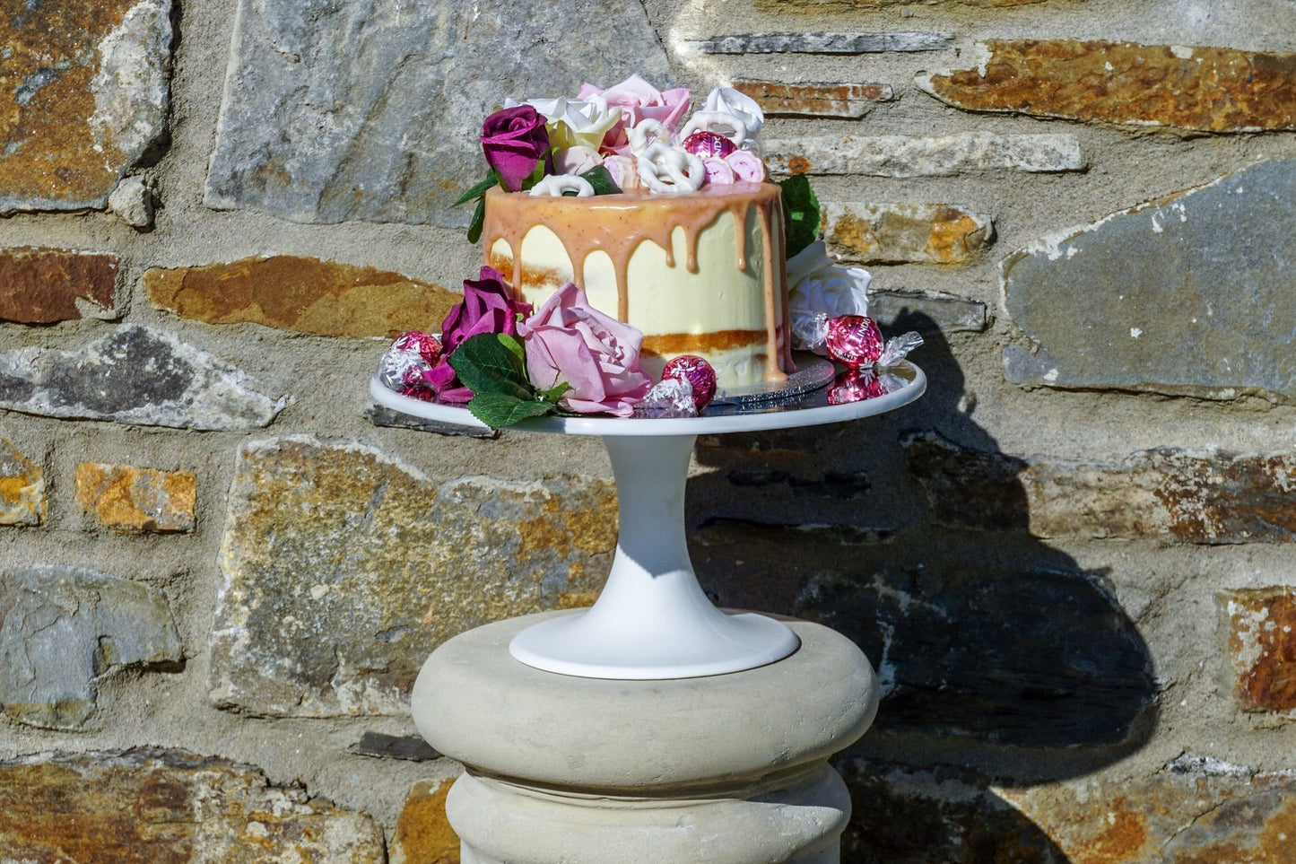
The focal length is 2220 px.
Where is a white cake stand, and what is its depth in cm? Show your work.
Pixel: (654, 543)
Edges: (548, 671), (902, 363)
Span in the image = √((902 − 548)² + (671 − 363)²) = 469 px
Physical span ≈ 25.9 cm
Distance from the camera = focal length × physical span ÷ span in the image = 2220 × 25.9 ÷ 469 = 122.6 cm
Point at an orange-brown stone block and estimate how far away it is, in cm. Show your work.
Pixel: (302, 297)
Edges: (144, 284), (455, 302)
Span in the image = √((455 − 144)² + (302 − 284)²) = 312 px
Physical span ≈ 20.2 cm
Distance from the camera = focal length × physical span ÷ span in the image = 2220 × 20.2 ÷ 312 = 143.7 cm
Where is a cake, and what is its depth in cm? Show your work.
Pixel: (644, 221)
Edges: (491, 114), (789, 327)
Span in the image = √((789 − 491)² + (327 − 114)²) = 366 px
Physical span ≈ 19.4 cm
Distance from the camera = focal length × physical span ÷ span in the image = 2220 × 19.4 ÷ 366 = 117.7 cm
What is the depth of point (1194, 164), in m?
1.378
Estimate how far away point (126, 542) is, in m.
1.464
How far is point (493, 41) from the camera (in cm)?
141.4
